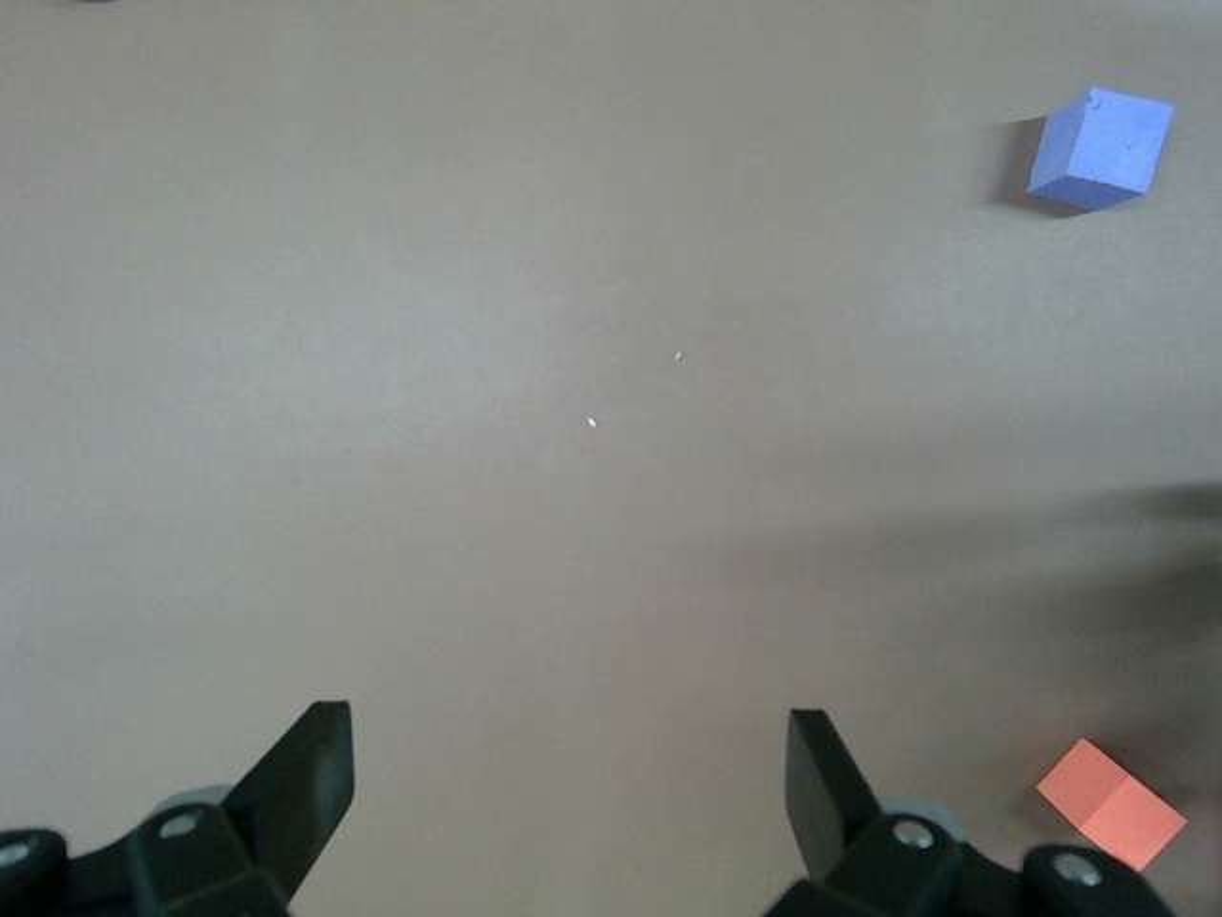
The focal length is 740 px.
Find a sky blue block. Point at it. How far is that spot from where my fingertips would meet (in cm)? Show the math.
Where the fingertips would meet: pixel (570, 746), depth ~ 16.4 cm
Sky blue block: pixel (1100, 144), depth ~ 52.1 cm
Forward = object depth - fingertip depth = 52.1 - 16.4 = 35.7 cm
Right of the fingertips ~ 35.4 cm
Down from the fingertips ~ -29.2 cm
Total distance = sqrt(forward**2 + right**2 + down**2) = sqrt(35.7**2 + 35.4**2 + (-29.2)**2) = 58.1 cm
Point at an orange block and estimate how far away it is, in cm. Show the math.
Position in the image: (1110, 807)
Edge pixels: (1086, 836), (1133, 778)
Span in pixels = sqrt((1133 - 1086)**2 + (836 - 778)**2) = 75 px
True span ~ 5.9 cm
Distance = focal length * true span / span in pixels = 740 * 5.9 / 75 = 58.2 cm
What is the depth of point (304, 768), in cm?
12.8
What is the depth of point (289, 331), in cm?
61.5
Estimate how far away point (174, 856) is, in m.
0.10
